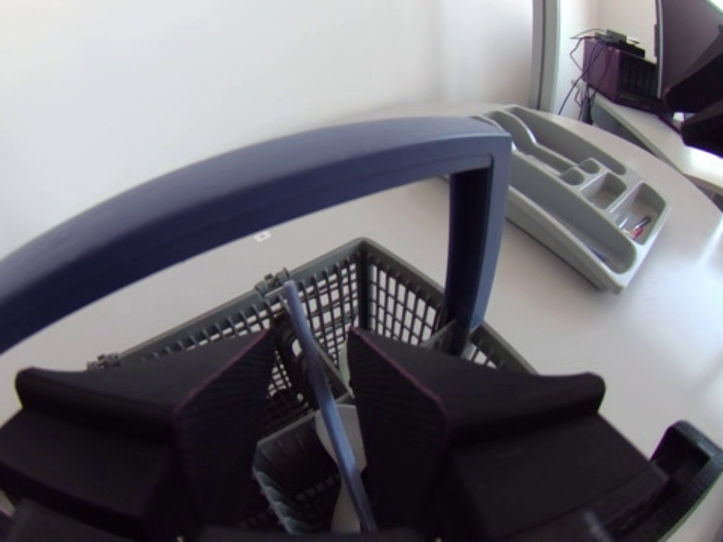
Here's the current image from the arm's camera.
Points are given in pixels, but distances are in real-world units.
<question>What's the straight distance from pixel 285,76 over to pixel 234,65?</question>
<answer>10.4 centimetres</answer>
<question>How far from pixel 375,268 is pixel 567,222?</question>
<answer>31.6 centimetres</answer>
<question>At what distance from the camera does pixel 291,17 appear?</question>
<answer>48.9 centimetres</answer>
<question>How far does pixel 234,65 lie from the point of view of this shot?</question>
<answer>48.5 centimetres</answer>
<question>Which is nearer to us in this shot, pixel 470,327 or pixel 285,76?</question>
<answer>pixel 470,327</answer>
